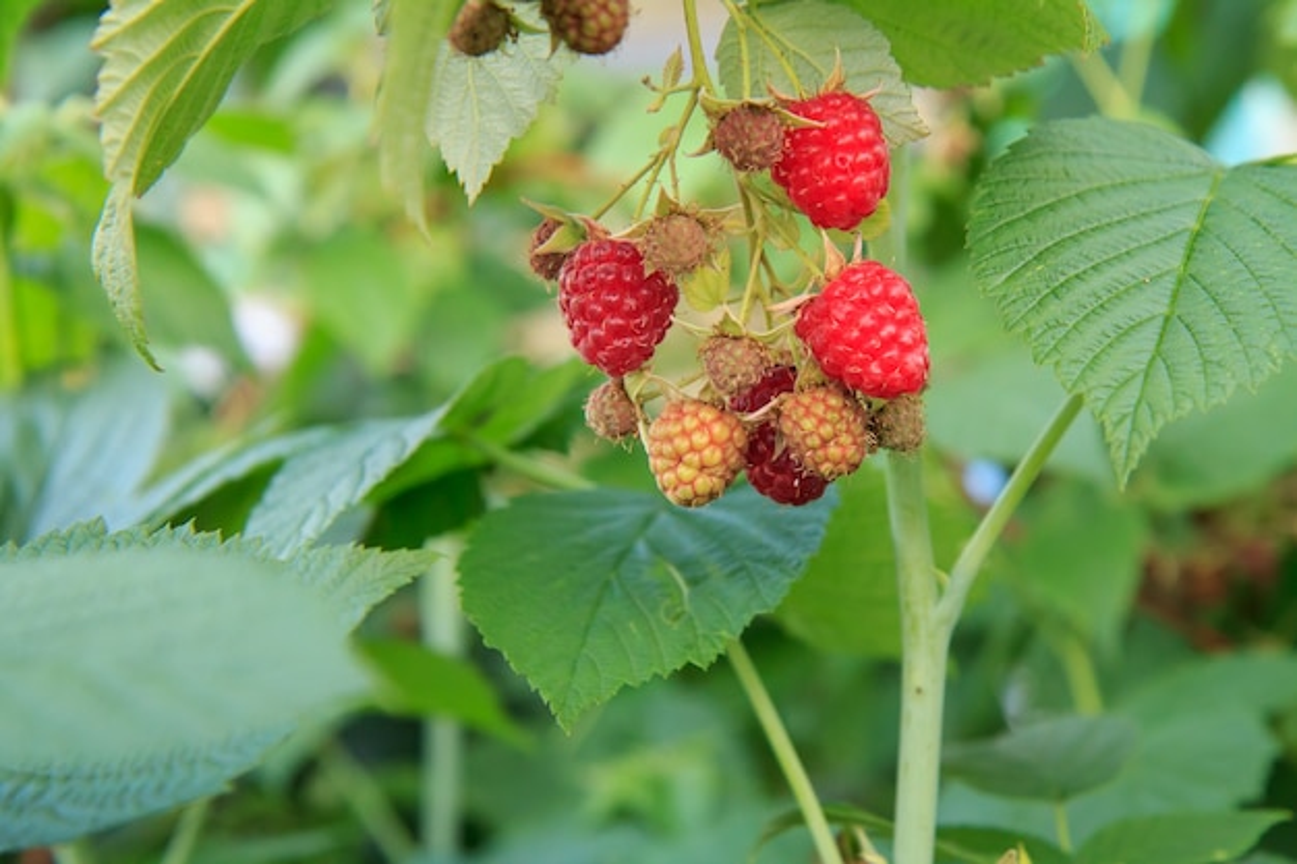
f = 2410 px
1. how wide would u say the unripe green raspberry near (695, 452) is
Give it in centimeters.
1.4 cm
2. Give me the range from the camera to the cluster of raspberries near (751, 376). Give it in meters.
0.362 m
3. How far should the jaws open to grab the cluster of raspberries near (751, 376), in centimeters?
6.1 cm
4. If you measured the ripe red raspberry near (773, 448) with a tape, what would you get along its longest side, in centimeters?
2.0 cm
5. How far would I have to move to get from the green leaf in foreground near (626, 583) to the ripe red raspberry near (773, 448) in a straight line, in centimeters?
4.3 cm
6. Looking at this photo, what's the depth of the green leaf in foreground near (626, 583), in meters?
0.401 m
